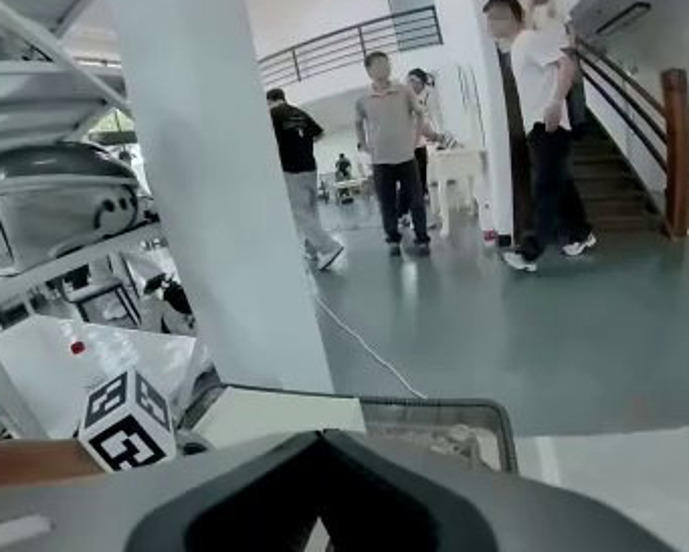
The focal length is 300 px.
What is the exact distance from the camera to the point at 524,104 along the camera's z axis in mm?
1554

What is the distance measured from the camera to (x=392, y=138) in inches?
86.00

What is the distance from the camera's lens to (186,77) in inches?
19.82

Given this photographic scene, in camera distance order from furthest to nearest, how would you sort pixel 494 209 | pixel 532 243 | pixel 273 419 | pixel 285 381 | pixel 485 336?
pixel 494 209 → pixel 532 243 → pixel 485 336 → pixel 285 381 → pixel 273 419

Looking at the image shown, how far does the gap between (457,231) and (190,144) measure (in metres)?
2.562

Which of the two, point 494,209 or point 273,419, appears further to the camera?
point 494,209

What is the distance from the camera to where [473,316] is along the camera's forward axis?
140.7 centimetres

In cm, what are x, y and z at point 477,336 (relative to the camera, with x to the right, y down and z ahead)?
(57.8, 25.8, 125.2)

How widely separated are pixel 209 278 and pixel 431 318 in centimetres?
111.1

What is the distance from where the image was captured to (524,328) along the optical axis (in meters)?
1.218

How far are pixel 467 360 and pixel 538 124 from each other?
1.412m

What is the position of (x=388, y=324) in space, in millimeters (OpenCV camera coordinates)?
(222, 240, 1499)

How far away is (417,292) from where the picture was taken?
1770 mm

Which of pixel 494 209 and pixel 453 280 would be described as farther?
pixel 494 209

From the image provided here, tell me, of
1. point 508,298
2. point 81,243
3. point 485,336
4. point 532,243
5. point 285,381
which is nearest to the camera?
point 81,243

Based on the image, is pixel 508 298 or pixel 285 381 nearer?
pixel 285 381

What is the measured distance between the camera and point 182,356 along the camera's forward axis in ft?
2.833

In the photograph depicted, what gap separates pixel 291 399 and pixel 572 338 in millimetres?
1175

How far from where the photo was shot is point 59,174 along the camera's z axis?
1.601 ft

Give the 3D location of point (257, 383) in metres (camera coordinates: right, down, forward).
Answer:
(-0.234, 0.290, 0.777)

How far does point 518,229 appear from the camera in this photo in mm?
2084

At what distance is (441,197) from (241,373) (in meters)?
2.336

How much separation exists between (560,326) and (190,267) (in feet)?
4.620
